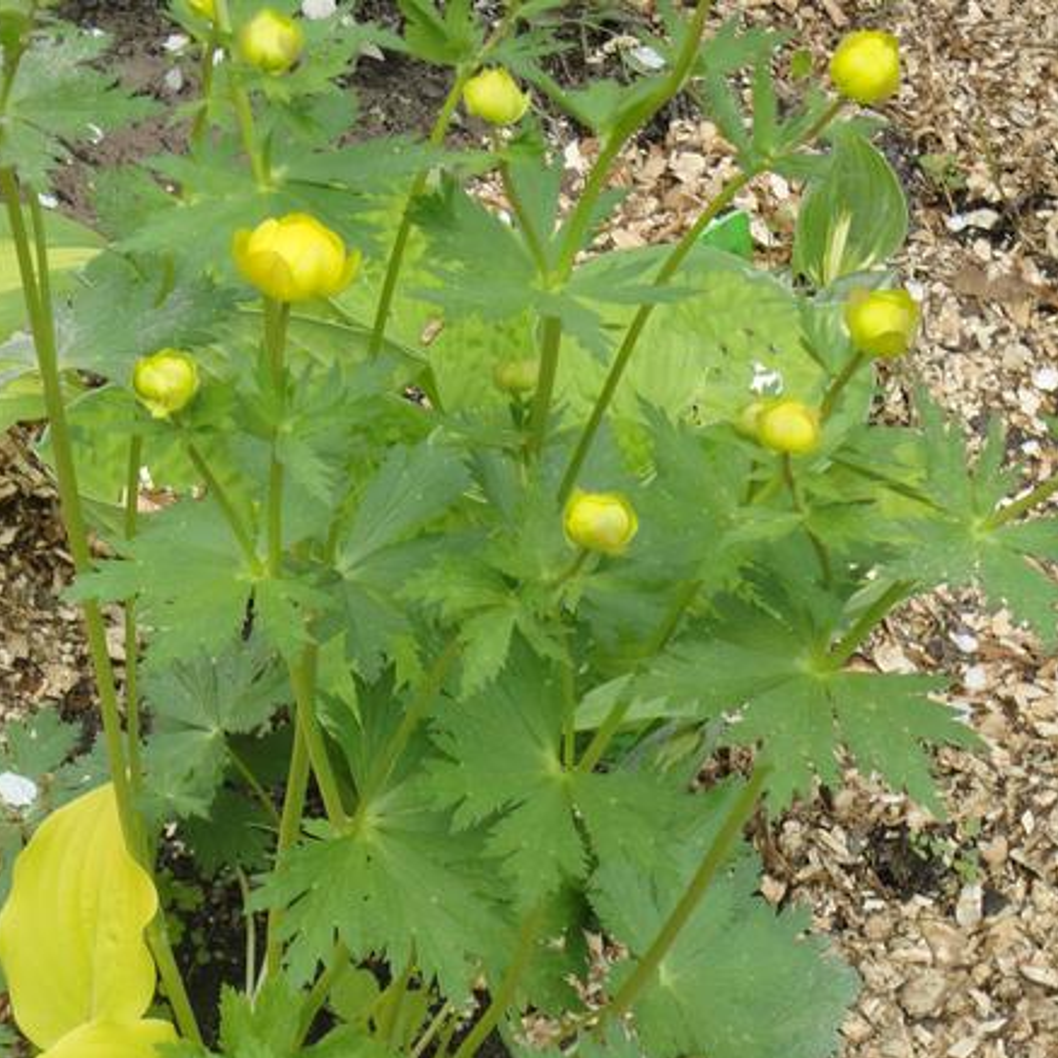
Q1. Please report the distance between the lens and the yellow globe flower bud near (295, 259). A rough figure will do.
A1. 80 cm

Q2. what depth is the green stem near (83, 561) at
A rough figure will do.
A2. 97 cm

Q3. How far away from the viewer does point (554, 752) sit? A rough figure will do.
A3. 96 cm

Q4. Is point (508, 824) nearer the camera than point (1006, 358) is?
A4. yep

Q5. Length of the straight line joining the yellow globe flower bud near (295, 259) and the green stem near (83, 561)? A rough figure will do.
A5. 21 cm

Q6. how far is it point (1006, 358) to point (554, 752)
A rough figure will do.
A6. 76 cm

